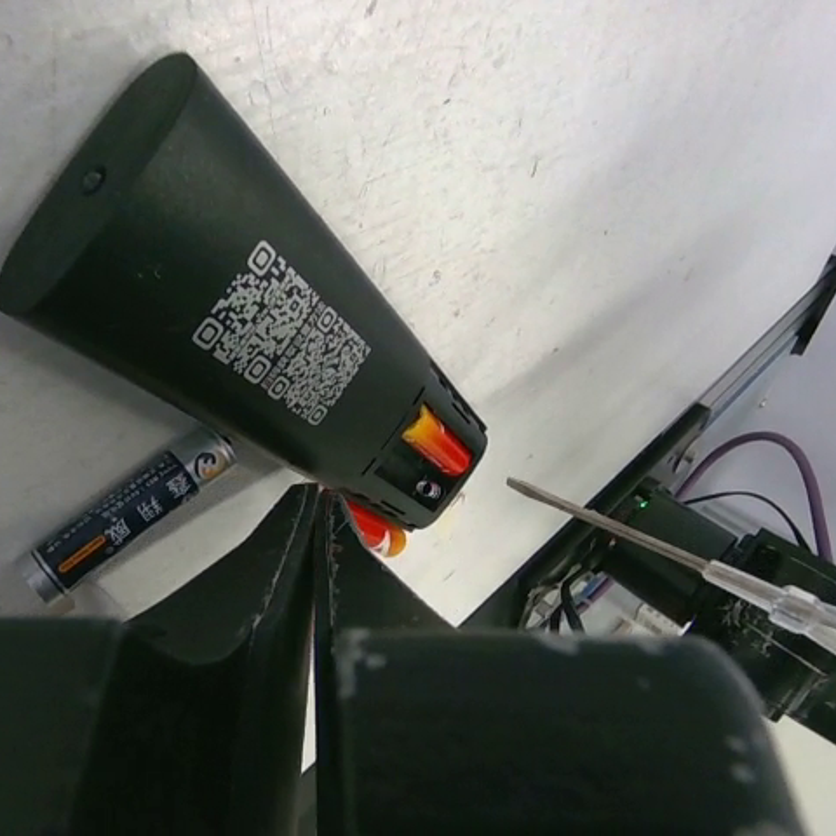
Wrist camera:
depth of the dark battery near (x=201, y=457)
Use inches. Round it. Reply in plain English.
Close to 5 inches.
